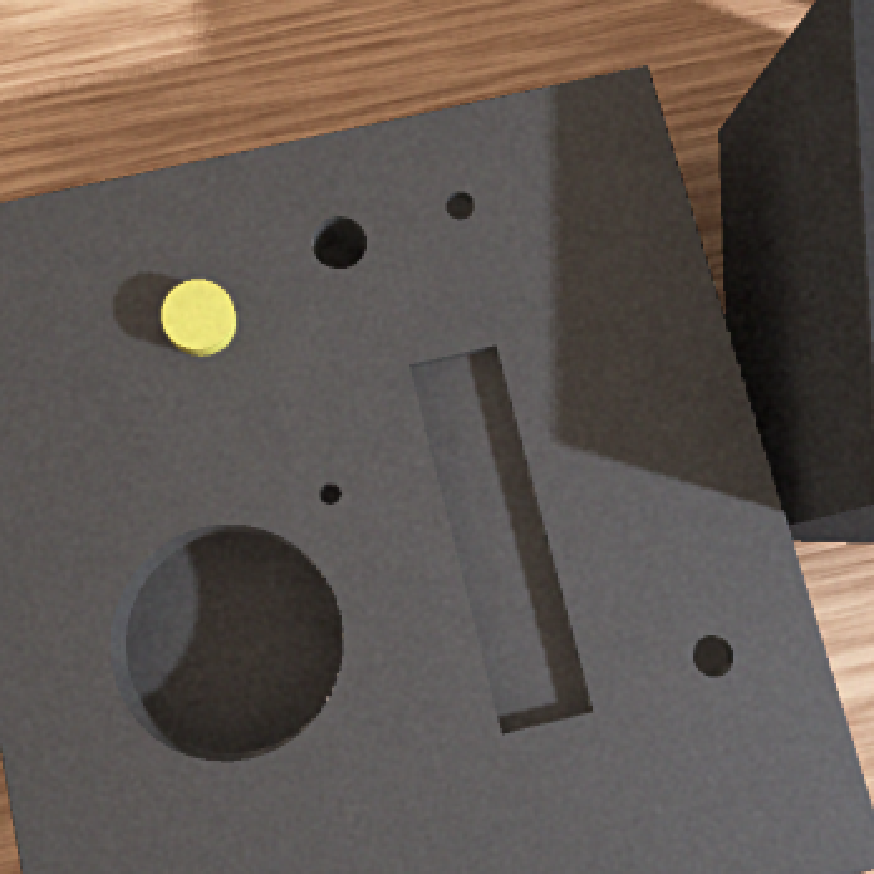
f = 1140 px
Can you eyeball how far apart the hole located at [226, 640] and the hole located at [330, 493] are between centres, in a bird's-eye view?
about 3.7 cm
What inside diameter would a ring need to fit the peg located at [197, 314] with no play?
about 1.5 cm
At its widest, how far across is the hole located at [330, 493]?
about 0.4 cm
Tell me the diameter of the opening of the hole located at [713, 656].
about 0.8 cm
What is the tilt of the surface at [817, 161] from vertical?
about 0 degrees
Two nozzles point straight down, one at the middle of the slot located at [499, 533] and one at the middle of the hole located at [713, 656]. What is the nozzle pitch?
about 5.0 cm
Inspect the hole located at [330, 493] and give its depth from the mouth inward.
about 0.5 cm
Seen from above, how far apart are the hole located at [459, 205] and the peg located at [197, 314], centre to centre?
about 6.2 cm
